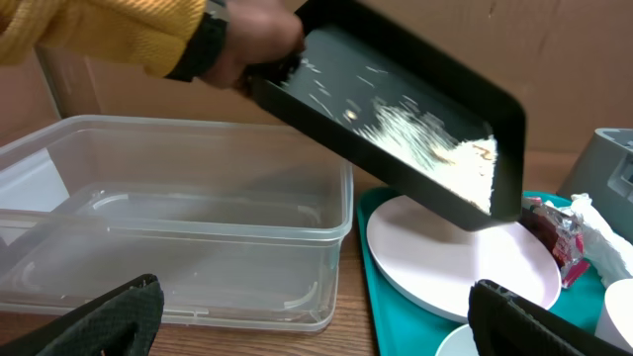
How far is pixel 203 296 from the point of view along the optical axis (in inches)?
11.00

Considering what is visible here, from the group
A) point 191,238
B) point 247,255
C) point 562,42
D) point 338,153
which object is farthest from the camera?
point 562,42

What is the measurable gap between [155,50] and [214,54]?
36 millimetres

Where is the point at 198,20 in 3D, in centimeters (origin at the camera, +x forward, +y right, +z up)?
(19.1, -7.2, 9.5)

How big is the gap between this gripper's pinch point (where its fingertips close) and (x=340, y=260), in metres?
0.249

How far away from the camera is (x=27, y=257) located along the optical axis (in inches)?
10.32

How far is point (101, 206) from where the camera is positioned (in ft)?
1.294

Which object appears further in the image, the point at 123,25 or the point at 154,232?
the point at 154,232

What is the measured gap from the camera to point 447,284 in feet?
1.004

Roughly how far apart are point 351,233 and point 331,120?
6.25 inches

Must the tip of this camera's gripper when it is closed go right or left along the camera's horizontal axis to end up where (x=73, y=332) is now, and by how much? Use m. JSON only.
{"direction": "left", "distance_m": 0.046}

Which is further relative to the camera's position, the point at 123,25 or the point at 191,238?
the point at 191,238

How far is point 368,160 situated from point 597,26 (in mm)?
514

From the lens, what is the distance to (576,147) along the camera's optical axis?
23.87 inches

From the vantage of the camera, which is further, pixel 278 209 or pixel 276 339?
pixel 278 209

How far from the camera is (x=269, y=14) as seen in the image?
0.773 ft

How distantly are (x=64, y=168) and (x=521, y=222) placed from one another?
0.550 m

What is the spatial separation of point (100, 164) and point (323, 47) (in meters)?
0.308

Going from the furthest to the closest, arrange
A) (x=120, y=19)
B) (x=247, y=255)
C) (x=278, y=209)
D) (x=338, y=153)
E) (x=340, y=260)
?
(x=278, y=209) → (x=340, y=260) → (x=338, y=153) → (x=247, y=255) → (x=120, y=19)

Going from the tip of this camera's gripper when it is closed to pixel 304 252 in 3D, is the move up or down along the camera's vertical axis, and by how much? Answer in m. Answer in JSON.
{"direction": "down", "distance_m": 0.025}

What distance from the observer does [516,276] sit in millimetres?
317

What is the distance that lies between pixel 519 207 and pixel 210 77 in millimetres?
298

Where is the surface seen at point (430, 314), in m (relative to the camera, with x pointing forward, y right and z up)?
(0.281, 0.099, -0.119)

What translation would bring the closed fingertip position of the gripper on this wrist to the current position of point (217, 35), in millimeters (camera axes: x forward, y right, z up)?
(108, -63, 125)

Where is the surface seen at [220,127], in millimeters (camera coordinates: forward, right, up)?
(360, -110, 59)

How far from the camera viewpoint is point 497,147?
1.235ft

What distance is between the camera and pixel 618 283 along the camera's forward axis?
260 millimetres
